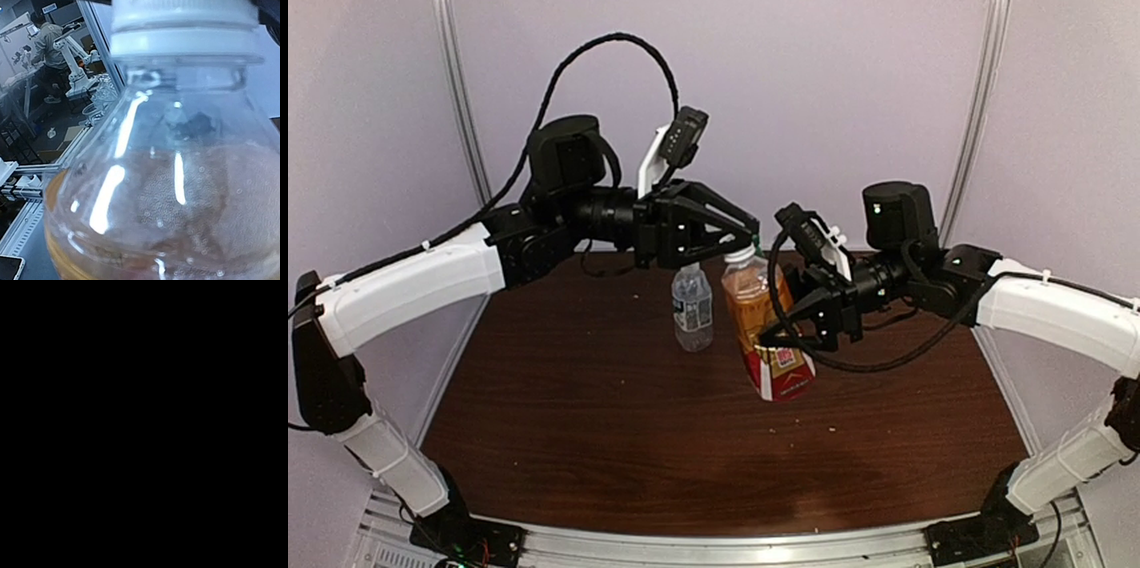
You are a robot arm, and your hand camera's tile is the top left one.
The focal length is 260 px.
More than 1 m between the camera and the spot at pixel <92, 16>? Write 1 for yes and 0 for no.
0
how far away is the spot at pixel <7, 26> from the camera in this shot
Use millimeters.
3618 mm
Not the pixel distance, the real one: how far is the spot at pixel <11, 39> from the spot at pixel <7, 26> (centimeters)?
67.2 cm
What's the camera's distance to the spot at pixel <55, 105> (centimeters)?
380.5 cm
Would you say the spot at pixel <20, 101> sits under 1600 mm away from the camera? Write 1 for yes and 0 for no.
0
